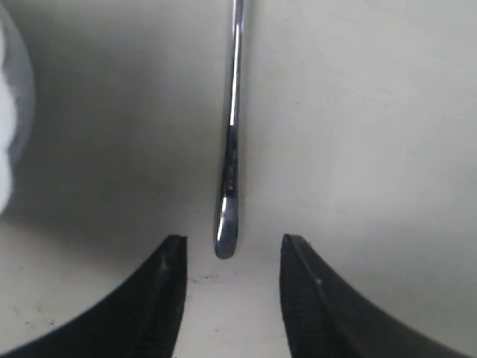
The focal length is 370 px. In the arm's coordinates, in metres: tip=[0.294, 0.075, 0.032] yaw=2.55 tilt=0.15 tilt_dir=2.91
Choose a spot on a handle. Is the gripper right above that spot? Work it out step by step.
Handle: at (230, 150)
Spot straight below the gripper: (220, 204)
Error right in the image ≈ 0.005 m
Error up in the image ≈ 0.025 m
Image right, in the arm's axes = (cos(yaw), sin(yaw)) = (cos(2.55), sin(2.55)) = (-0.830, 0.558)
Image up, in the arm's axes = (-sin(yaw), cos(yaw)) = (-0.558, -0.830)
Move = error right · image right + error up · image up = 0.005 · (-0.830, 0.558) + 0.025 · (-0.558, -0.830) = (-0.018, -0.018) m
Goal = tip + move = (0.294, 0.075) + (-0.018, -0.018) = (0.276, 0.057) m
Distance to move = √((-0.018)² + (-0.018)²) = 0.025 m
Lined up (within 0.02 m)? 0.025 ≥ 0.02, so no
